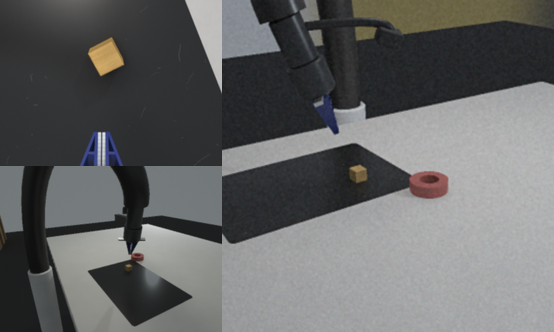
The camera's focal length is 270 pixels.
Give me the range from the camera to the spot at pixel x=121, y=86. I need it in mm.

Relative to the camera, the spot at pixel x=121, y=86 sits at a depth of 237 mm.

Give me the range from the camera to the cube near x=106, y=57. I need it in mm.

Relative to the camera, the cube near x=106, y=57 sits at a depth of 206 mm.

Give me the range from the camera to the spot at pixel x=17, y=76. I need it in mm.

Relative to the camera, the spot at pixel x=17, y=76 sits at a depth of 234 mm.

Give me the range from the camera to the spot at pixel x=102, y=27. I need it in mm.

Relative to the camera, the spot at pixel x=102, y=27 sits at a depth of 219 mm.

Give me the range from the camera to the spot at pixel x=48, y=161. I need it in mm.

Relative to the camera, the spot at pixel x=48, y=161 sits at a depth of 264 mm.

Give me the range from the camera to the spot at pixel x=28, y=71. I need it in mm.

Relative to the camera, the spot at pixel x=28, y=71 sits at a depth of 232 mm.

